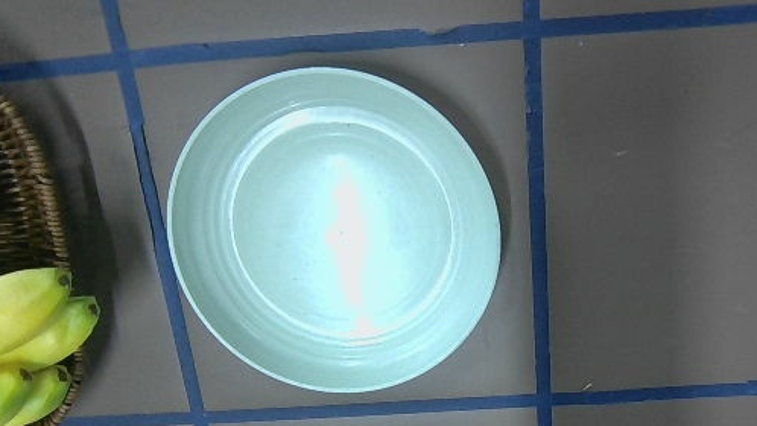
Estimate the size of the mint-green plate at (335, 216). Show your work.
True size ≈ 19.6 cm
Edges: (169, 230), (499, 230)
Size in the image = 499 - 169 = 330 px
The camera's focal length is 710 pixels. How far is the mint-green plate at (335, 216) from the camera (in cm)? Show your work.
Depth = focal length × true size / size in the image = 710 × 19.6 / 330 = 42.2 cm
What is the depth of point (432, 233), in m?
0.436
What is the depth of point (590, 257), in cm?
44.9
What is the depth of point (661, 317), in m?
0.462
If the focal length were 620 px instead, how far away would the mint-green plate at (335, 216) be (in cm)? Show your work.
Depth = focal length × true size / size in the image = 620 × 19.6 / 330 = 36.8 cm
